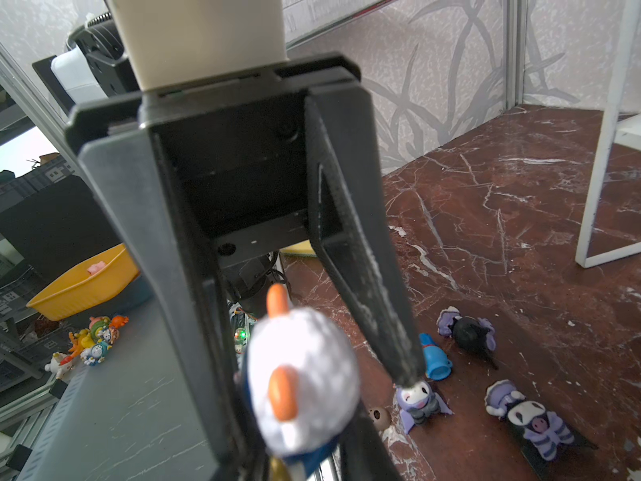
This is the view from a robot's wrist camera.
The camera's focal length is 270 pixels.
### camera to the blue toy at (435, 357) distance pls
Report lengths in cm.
Around 30 cm

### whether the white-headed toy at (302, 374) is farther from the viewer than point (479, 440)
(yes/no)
No

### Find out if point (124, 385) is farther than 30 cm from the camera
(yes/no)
Yes

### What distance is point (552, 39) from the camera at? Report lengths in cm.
Around 64 cm

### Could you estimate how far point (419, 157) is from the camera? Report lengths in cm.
Around 71 cm

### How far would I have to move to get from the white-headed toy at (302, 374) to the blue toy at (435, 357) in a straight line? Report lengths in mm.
Around 295 mm

